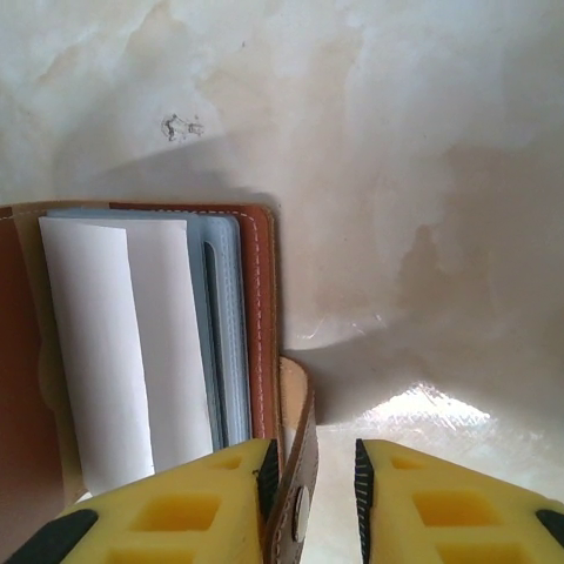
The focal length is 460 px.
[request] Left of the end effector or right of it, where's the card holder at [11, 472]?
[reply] left
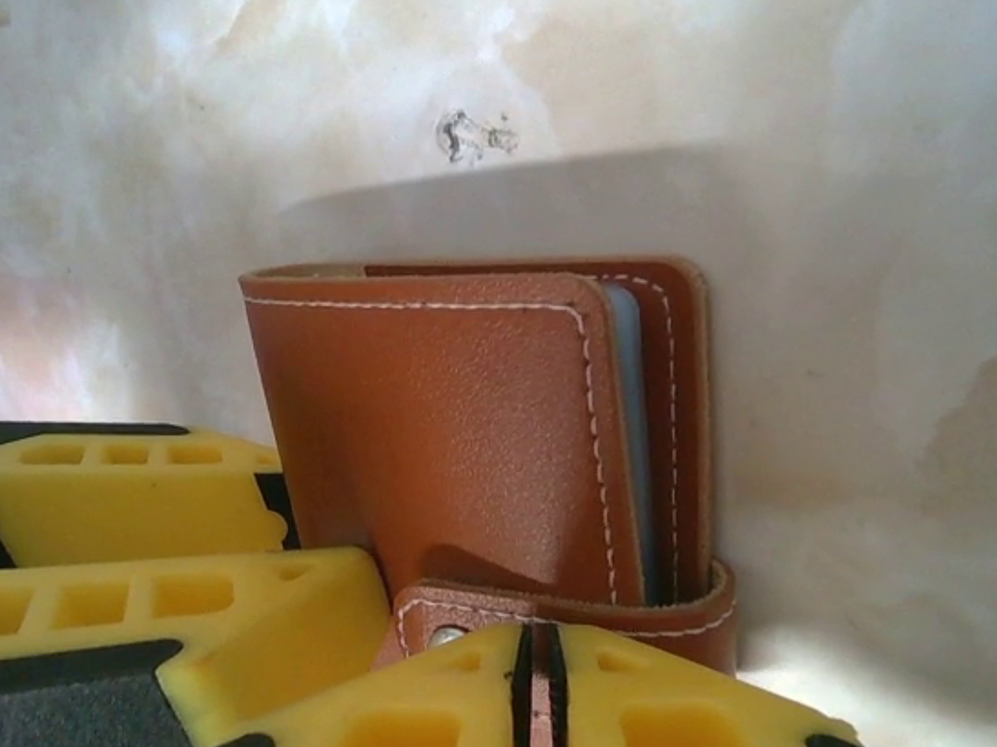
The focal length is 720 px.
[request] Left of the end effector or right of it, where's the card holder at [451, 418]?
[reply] left
